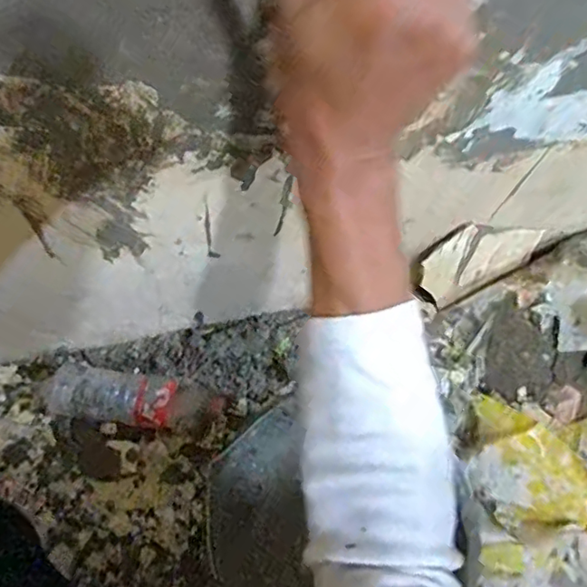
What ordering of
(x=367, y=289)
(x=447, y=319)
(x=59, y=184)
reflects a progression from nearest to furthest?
(x=367, y=289)
(x=59, y=184)
(x=447, y=319)

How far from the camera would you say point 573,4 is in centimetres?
39.6

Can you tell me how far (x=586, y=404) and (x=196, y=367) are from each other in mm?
529

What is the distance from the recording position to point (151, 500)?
755mm

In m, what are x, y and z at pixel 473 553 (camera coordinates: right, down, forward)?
(0.176, 0.255, 0.595)

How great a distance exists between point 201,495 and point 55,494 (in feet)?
0.623

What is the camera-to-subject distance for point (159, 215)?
0.526 metres

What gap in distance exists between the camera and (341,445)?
0.335m

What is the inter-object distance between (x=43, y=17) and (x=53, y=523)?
0.645 meters

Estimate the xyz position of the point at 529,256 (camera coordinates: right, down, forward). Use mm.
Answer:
(328, -53, 821)

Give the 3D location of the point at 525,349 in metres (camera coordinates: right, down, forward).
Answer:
(0.312, 0.073, 0.799)

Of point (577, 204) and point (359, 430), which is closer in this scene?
point (359, 430)

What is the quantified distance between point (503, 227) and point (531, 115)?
9.23 inches

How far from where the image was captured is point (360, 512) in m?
0.327

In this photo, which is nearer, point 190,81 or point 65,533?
point 190,81

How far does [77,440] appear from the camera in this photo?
0.774 m

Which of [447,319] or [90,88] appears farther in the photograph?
[447,319]

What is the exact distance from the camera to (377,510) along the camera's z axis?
324 mm

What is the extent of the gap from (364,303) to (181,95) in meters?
0.195

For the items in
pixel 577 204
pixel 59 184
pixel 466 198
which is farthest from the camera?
pixel 577 204

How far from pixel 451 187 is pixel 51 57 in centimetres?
40.8

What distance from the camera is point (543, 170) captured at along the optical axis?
2.016 feet

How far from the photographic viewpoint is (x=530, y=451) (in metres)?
0.742
